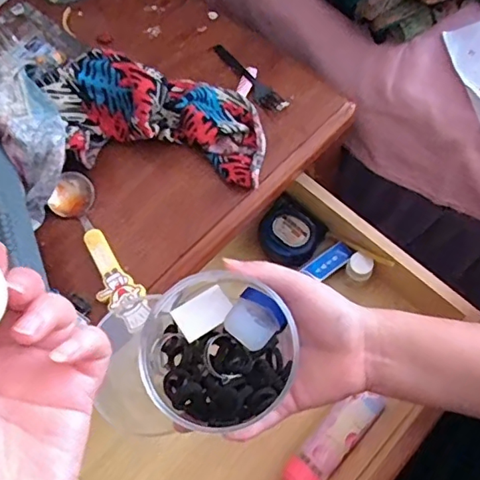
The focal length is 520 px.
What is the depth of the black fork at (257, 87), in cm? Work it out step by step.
Opposite edges: (212, 48), (283, 109)
Real span parallel to the image plane: about 9.1 cm
Span in the image = sqrt((283 - 212)^2 + (109 - 48)^2) = 94 px
Distance = focal length * real span / span in the image = 520 * 9.1 / 94 = 50.3 cm
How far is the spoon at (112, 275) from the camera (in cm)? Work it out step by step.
Opposite edges: (60, 175), (141, 326)
Real span parallel to the image plane: about 14.0 cm
Span in the image = sqrt((141 - 60)^2 + (326 - 175)^2) = 171 px
Distance = focal length * real span / span in the image = 520 * 14.0 / 171 = 42.6 cm
